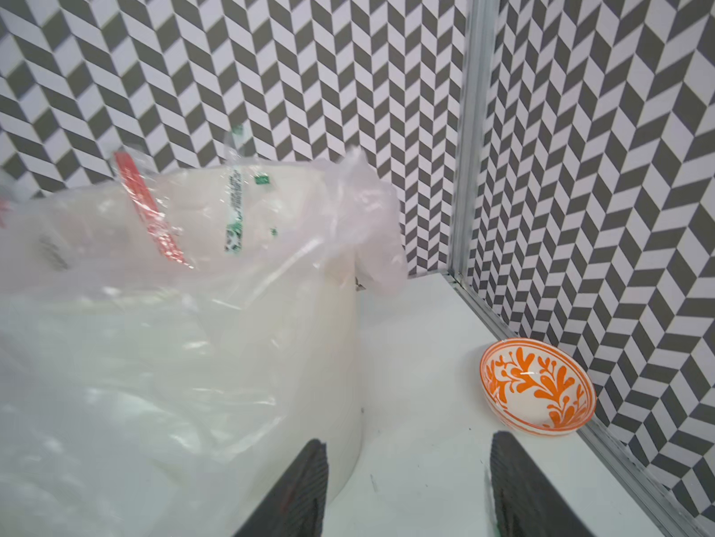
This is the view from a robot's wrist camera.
(1) Depth reading at the spot at pixel <698, 475>?
Solution: 254 millimeters
(2) Depth reading at the spot at pixel <350, 521>?
Solution: 263 millimeters
(3) Depth reading at the green-and-black sleeve @ <236, 208>?
Solution: 272 millimeters
(4) Depth reading at the red-printed sleeve @ <151, 216>?
Solution: 245 millimeters
(5) Depth reading at the spot at pixel <418, 414>?
Solution: 352 millimeters
(6) Depth reading at the orange-patterned bowl @ <536, 387>?
Solution: 348 millimeters
